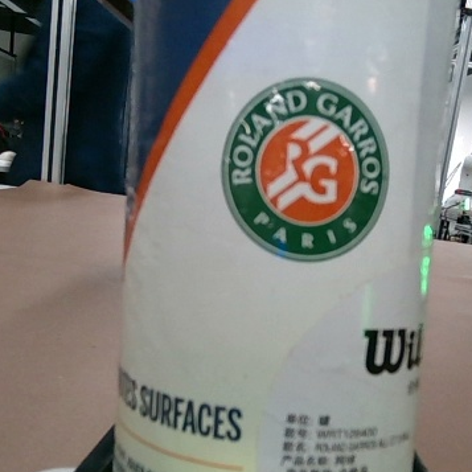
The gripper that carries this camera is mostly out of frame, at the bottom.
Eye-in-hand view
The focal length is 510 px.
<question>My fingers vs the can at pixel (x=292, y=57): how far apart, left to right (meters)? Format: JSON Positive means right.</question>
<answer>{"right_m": 0.011}</answer>
